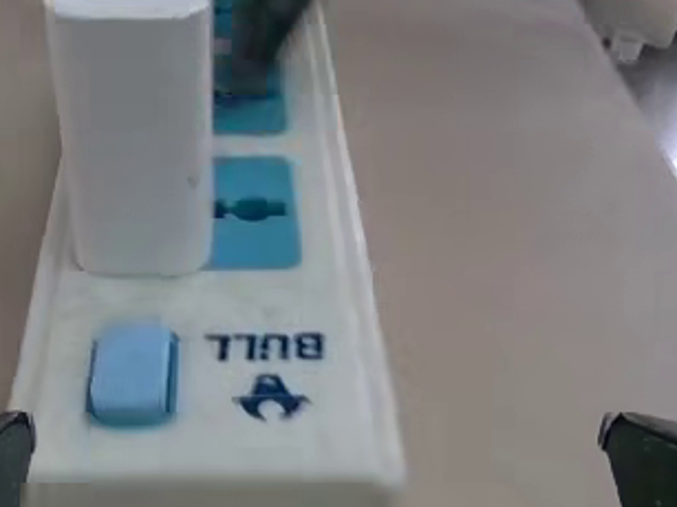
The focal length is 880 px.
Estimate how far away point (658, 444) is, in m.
0.09
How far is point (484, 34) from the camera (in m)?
0.27
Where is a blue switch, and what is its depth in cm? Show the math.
Position in the image: (126, 373)
Opposite edges: (89, 374), (177, 374)
Apparent size = 177 - 89 = 88 px
Real size: about 1.3 cm
Depth = focal length * real size / apparent size = 880 * 1.3 / 88 = 13.0 cm
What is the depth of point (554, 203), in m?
0.21
